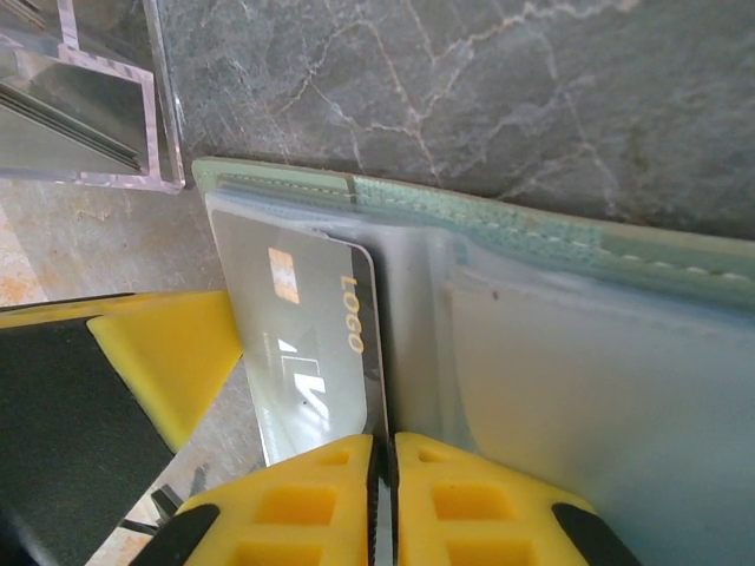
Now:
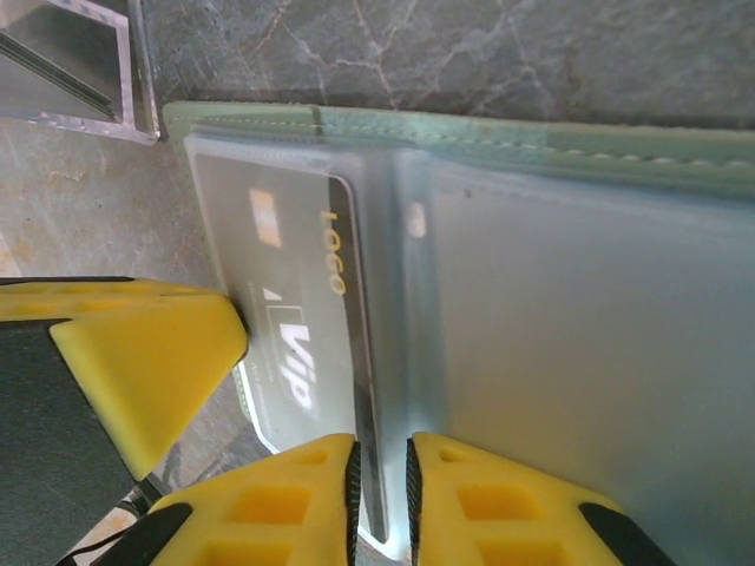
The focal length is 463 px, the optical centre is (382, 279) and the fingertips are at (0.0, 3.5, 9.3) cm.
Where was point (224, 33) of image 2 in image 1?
[251, 91]
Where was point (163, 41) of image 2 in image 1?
[188, 95]
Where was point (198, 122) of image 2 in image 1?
[226, 179]
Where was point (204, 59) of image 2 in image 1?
[231, 115]
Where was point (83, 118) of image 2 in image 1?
[107, 174]
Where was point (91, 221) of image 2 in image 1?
[116, 258]
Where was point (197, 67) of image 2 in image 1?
[223, 122]
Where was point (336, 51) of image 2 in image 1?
[371, 115]
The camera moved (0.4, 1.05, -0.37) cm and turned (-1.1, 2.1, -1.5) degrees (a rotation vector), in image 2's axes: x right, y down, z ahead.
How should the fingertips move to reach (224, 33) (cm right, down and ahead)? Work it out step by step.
Match in image 1: (251, 91)
Lens distortion: small
With the camera's turn undone = (251, 91) rotated by (1.1, -2.1, 1.5) degrees = (237, 75)
Shift in y = 75 - 33 = 42 px
Pixels from centre = 75 - 279 = -204 px
Depth = (focal length * move down - pixels from centre * move ahead) / shift = (463 * 1.05 - (-204) * (-0.37)) / 42 = (486.15 - 75.48) / 42 = 410.67 / 42 = 9.8 cm
Right of the camera = (x - centre x) * depth / focal length = (224 - 382) * 9.8 / 463 = -3.3 cm
Down from the camera = (y - centre y) * depth / focal length = (33 - 279) * 9.8 / 463 = -5.2 cm
Offset = (right, down, depth) - fingertips = (-3.3, -5.2, 9.8) - (0.0, 3.5, 9.3) = (-3.3, -8.7, 0.5) cm
Between the fingers? no
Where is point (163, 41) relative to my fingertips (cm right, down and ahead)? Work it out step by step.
Match in image 1: (188, 95)
Lens distortion: small
With the camera's turn undone = (188, 95) rotated by (1.1, -2.1, 1.5) degrees = (171, 76)
Shift in y = 76 - 41 = 35 px
Pixels from centre = 76 - 279 = -203 px
Depth = (focal length * move down - pixels from centre * move ahead) / shift = (463 * 1.05 - (-203) * (-0.37)) / 35 = (486.15 - 75.11) / 35 = 411.04 / 35 = 11.7 cm
Right of the camera = (x - centre x) * depth / focal length = (163 - 382) * 11.7 / 463 = -5.5 cm
Down from the camera = (y - centre y) * depth / focal length = (41 - 279) * 11.7 / 463 = -6.0 cm
Offset = (right, down, depth) - fingertips = (-5.5, -6.0, 11.7) - (0.0, 3.5, 9.3) = (-5.5, -9.5, 2.4) cm
Between the fingers? no
